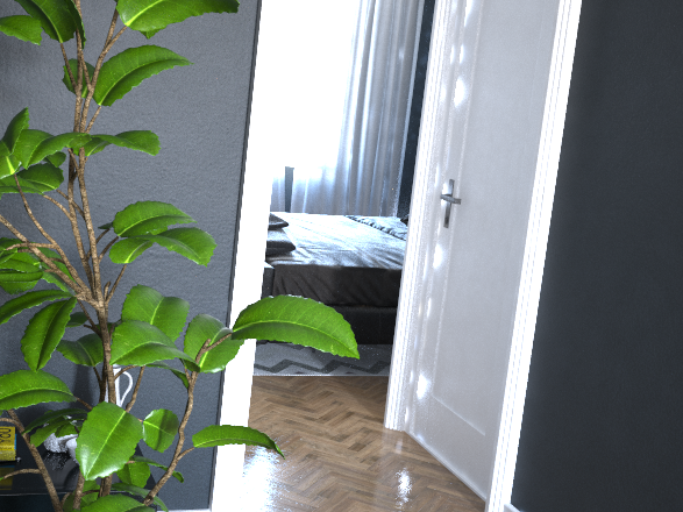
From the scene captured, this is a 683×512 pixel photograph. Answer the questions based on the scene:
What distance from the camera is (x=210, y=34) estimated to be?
3171mm

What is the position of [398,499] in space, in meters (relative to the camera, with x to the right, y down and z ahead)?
(0.21, 0.92, 3.97)

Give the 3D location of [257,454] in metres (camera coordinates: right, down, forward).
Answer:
(-0.34, 0.81, 4.25)

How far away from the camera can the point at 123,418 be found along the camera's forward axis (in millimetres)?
2062

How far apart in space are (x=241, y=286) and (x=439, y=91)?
159cm

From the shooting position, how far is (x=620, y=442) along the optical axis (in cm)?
330

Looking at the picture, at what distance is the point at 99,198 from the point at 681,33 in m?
1.82

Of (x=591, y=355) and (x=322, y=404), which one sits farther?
(x=322, y=404)

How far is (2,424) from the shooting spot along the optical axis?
3.19 m

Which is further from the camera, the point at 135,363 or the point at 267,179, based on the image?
the point at 267,179

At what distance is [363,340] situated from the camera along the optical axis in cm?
552

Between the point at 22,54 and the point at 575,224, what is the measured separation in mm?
1892

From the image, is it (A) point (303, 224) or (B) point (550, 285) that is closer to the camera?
(B) point (550, 285)

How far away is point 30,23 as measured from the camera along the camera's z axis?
6.14ft

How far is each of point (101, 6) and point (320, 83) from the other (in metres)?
5.09

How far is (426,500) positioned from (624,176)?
148cm

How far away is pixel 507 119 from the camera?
4.05 m

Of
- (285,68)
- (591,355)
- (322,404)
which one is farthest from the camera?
(285,68)

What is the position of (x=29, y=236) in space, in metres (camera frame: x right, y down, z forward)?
(-0.95, -0.06, 3.10)

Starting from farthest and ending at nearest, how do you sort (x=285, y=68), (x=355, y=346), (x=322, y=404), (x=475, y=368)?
(x=285, y=68), (x=322, y=404), (x=475, y=368), (x=355, y=346)

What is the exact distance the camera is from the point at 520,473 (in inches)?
151

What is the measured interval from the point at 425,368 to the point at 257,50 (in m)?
1.92

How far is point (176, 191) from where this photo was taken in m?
3.23
